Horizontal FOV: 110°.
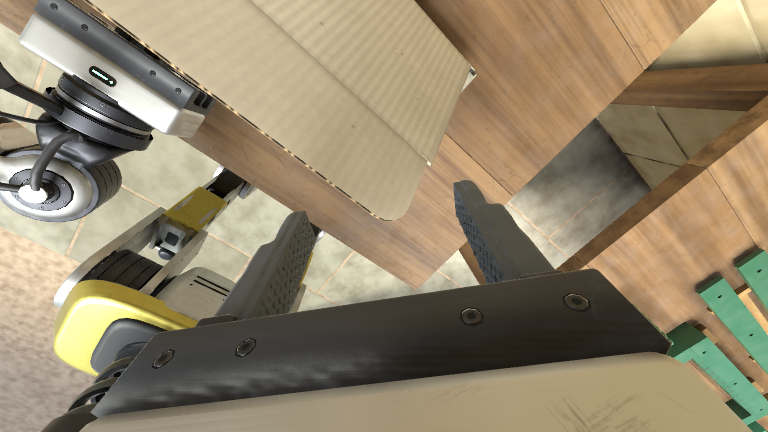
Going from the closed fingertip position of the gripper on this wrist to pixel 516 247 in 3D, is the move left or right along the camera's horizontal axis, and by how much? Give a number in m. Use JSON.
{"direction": "right", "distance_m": 0.045}

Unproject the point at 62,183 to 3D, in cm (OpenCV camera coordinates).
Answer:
(-25.7, -2.6, 22.0)

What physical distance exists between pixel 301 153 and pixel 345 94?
0.216 feet

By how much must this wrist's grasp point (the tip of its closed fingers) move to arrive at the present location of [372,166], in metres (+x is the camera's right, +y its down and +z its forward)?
(-0.007, -0.034, 0.048)

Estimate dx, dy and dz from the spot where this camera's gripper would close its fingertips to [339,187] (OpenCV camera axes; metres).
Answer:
(-0.027, -0.017, 0.028)

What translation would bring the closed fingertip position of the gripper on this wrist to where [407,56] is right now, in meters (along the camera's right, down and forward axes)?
(0.024, -0.150, 0.110)

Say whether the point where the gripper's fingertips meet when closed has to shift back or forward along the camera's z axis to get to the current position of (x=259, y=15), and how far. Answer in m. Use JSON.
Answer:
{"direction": "forward", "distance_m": 0.030}

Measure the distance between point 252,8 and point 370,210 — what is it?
15.4 centimetres

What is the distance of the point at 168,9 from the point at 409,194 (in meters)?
0.180

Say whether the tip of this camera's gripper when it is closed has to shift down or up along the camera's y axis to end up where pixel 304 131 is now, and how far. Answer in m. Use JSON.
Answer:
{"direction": "up", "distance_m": 0.052}

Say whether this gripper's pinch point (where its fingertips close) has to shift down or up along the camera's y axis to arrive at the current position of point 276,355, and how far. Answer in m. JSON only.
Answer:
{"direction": "down", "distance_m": 0.032}

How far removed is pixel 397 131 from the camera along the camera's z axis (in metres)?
0.226

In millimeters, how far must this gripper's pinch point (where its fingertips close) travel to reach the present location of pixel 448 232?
392

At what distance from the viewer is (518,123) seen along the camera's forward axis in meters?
0.447

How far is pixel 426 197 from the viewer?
0.489 meters

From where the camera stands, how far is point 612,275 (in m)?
0.600

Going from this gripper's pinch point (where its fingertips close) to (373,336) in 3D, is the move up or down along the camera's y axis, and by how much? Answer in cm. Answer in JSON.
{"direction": "down", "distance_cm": 2.8}

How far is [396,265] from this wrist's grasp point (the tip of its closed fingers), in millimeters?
406

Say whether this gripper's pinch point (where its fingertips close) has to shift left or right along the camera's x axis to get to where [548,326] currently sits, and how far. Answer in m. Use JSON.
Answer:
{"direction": "right", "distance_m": 0.033}

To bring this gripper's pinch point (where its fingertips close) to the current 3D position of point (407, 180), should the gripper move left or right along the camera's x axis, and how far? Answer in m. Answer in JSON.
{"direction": "right", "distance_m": 0.020}
